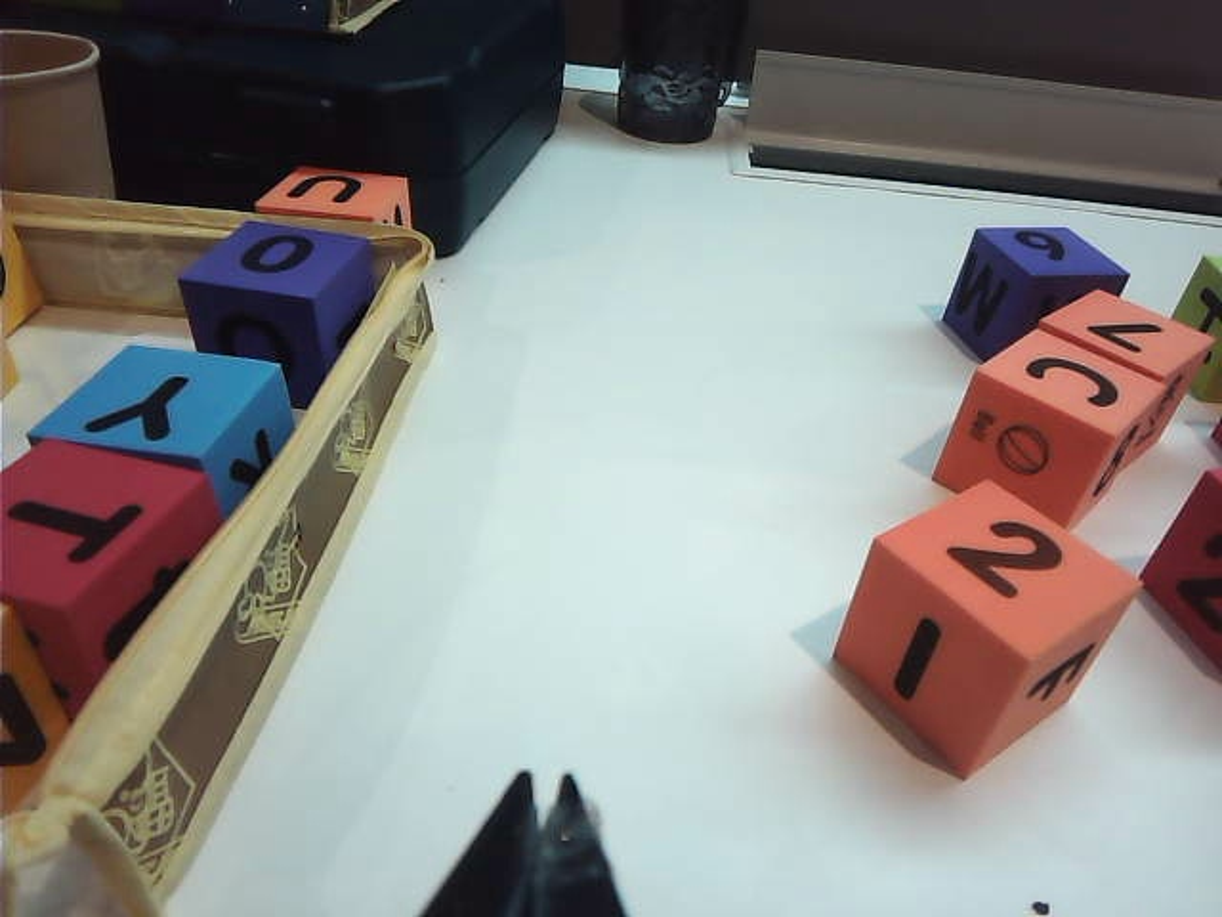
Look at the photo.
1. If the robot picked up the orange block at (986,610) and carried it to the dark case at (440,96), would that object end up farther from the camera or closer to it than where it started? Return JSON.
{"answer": "farther"}
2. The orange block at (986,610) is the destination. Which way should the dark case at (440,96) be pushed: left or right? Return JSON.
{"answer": "right"}
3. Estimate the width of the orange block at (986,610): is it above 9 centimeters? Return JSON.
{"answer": false}
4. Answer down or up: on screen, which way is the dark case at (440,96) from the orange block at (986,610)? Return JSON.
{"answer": "up"}
